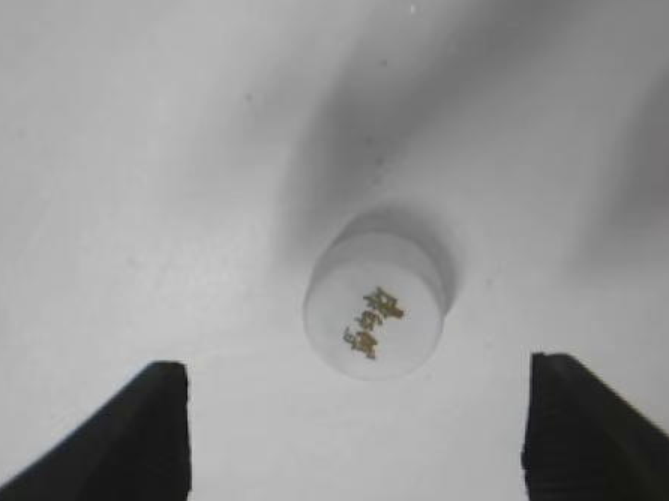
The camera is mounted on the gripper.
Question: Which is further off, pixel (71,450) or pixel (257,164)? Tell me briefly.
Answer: Pixel (257,164), by depth.

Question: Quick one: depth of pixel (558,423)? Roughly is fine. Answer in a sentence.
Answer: It's 10 centimeters away.

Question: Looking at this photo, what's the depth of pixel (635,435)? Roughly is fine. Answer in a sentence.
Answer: It's 9 centimeters away.

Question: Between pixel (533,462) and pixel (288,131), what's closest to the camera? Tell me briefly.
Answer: Pixel (533,462), it seems.

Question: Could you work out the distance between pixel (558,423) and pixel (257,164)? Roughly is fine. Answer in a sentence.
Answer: I'd say 8 centimeters.

